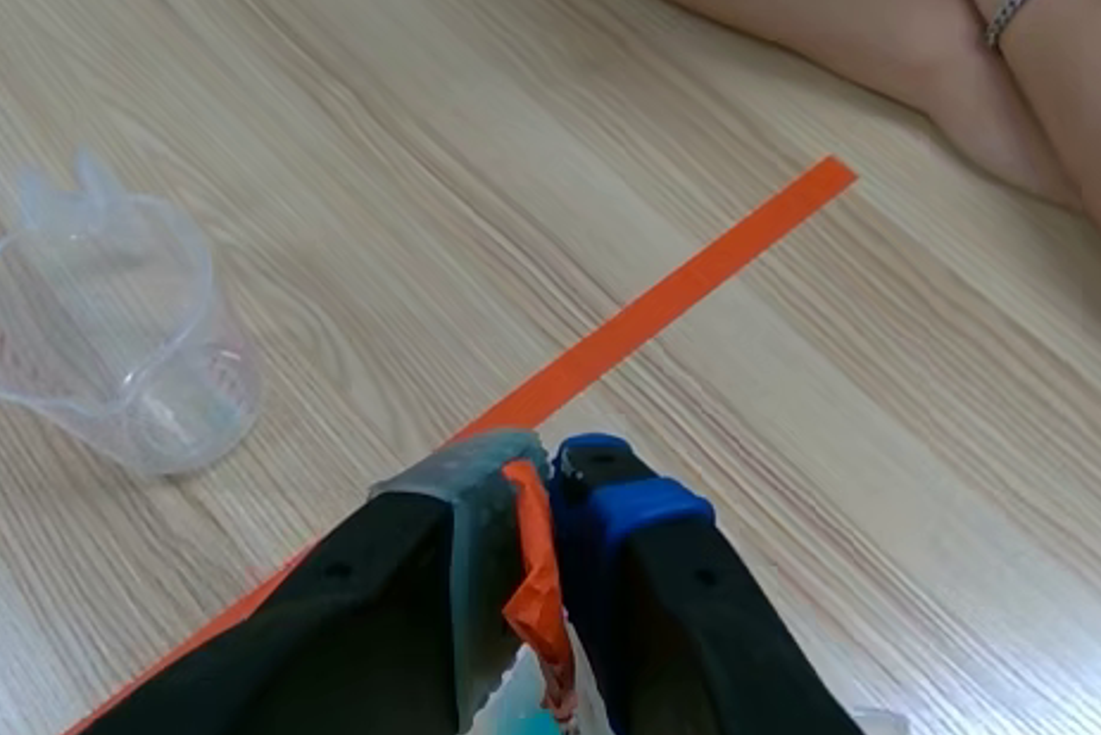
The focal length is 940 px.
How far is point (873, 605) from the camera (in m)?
0.38
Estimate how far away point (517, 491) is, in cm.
11.5
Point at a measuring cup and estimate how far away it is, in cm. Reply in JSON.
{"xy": [93, 322], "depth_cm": 40.1}
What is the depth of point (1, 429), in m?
0.41
